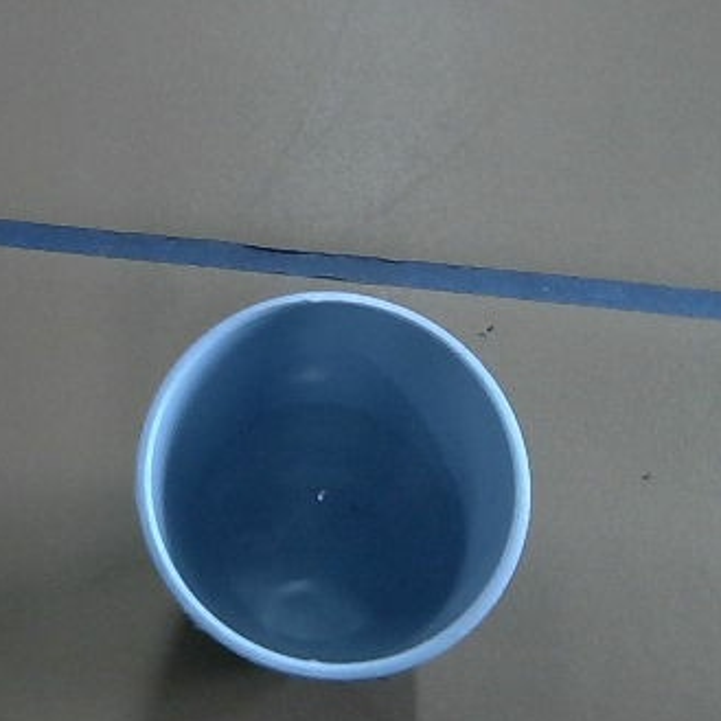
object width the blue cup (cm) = 7.9
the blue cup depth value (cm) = 29.2
